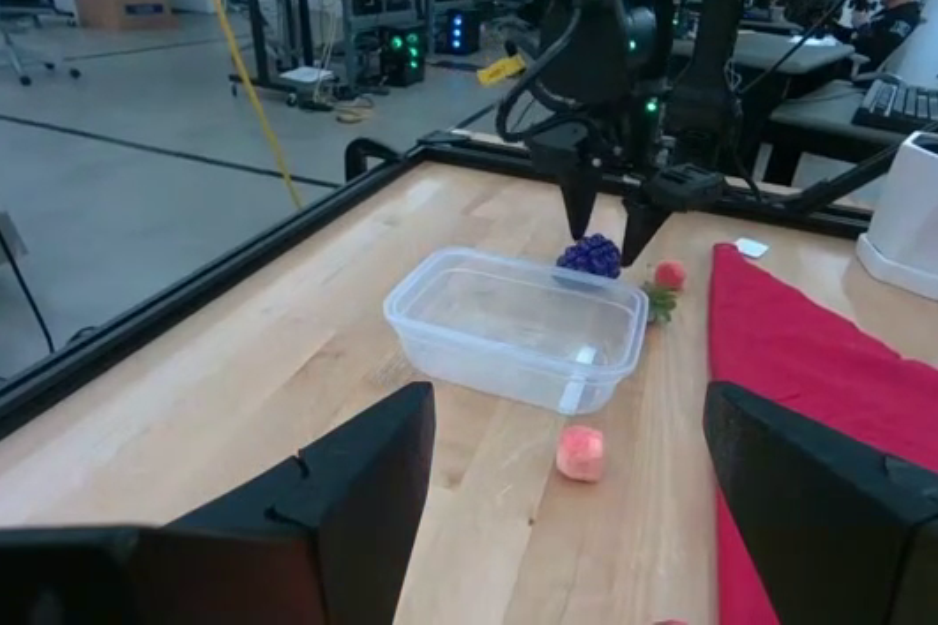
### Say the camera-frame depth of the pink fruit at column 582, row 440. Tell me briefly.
About 327 mm from the camera.

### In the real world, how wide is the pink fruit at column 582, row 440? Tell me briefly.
26 mm

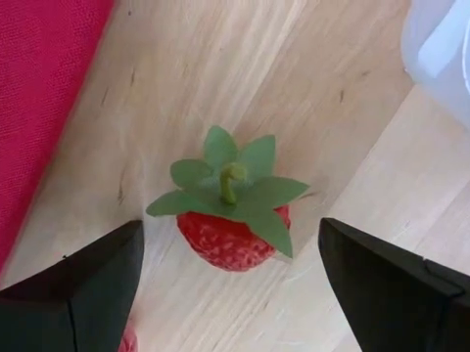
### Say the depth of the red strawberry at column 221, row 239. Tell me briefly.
About 81 mm from the camera.

